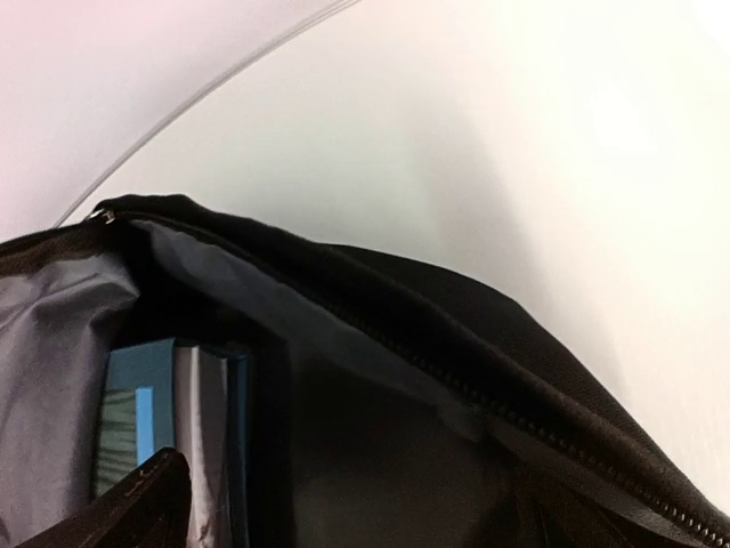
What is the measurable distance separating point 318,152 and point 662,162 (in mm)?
206

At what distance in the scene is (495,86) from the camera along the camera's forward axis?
207mm

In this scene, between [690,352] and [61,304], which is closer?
[690,352]

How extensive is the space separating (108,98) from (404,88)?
1.117ft

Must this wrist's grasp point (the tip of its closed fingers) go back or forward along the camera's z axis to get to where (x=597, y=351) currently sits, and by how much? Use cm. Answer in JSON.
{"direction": "forward", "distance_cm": 5.3}

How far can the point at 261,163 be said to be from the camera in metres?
0.273

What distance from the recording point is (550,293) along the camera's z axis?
0.535 feet

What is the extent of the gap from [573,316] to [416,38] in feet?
0.712

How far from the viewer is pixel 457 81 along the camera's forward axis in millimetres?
220

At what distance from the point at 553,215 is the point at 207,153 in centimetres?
27.4

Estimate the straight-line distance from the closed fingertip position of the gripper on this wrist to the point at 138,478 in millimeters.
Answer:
57

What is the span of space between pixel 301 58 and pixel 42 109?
31.8cm

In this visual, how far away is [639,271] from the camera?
0.147 m

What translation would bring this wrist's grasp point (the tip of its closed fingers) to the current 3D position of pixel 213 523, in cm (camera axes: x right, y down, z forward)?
(-5.5, 4.0, 2.4)

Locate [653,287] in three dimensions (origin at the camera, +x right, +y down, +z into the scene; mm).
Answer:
(133, 6, 142)

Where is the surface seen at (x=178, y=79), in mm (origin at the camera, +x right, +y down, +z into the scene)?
(-195, -214, 364)

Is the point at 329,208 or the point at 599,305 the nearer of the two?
the point at 599,305

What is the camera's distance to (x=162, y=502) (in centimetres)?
7.5

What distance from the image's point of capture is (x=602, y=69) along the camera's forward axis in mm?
179

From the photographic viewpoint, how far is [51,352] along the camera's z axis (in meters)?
0.142

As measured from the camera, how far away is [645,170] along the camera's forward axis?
15.6 centimetres

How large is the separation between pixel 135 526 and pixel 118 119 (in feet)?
1.514

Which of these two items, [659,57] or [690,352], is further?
[659,57]

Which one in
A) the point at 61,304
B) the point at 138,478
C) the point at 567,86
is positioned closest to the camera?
the point at 138,478

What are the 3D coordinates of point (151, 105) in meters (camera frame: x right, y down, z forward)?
(-0.236, -0.194, 0.382)

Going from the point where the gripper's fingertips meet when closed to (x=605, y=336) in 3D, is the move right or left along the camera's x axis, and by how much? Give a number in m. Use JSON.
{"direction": "right", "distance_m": 0.106}

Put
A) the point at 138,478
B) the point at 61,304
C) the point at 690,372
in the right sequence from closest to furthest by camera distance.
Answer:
the point at 138,478
the point at 690,372
the point at 61,304
